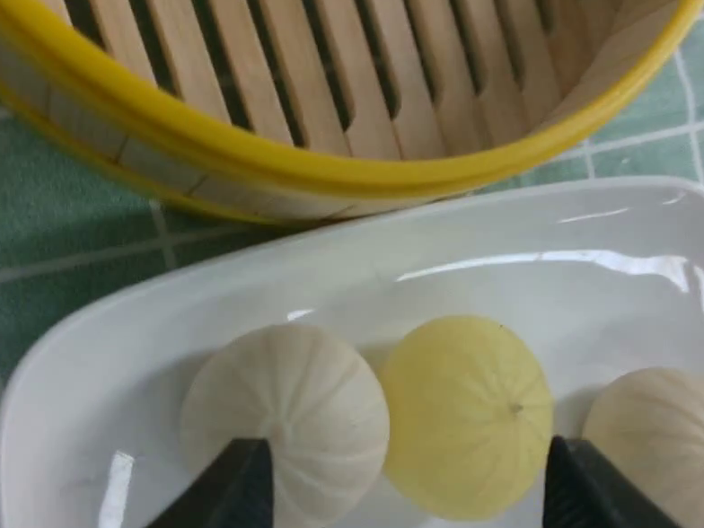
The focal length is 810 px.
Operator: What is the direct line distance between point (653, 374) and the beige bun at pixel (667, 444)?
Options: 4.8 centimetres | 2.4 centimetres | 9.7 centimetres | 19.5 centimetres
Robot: 2.4 centimetres
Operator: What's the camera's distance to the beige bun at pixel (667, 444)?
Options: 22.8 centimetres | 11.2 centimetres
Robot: 22.8 centimetres
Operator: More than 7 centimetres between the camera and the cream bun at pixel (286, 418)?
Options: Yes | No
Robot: Yes
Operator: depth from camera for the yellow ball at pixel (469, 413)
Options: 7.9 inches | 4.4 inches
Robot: 7.9 inches
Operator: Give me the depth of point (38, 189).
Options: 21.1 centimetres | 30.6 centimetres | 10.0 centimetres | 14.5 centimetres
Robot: 21.1 centimetres
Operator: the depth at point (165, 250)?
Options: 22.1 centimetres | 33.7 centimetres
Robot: 22.1 centimetres
